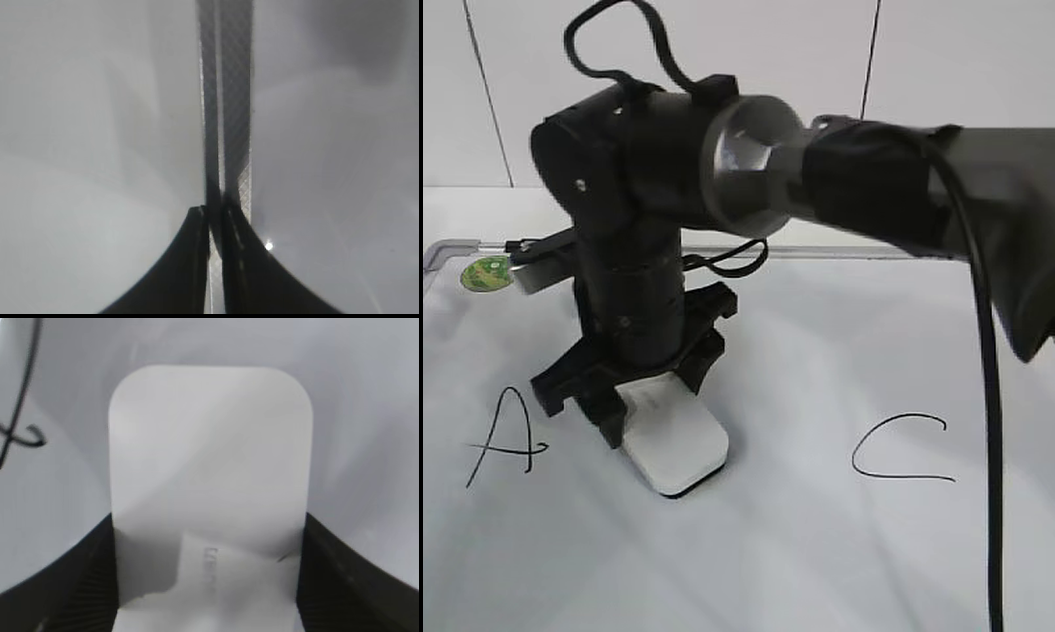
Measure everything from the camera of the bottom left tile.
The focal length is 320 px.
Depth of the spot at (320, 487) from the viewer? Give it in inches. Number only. 5.2
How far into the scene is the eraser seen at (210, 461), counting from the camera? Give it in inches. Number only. 3.8
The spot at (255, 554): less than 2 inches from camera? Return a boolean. false
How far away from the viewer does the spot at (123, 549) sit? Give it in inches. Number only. 4.0
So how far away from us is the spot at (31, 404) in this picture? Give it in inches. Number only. 4.9
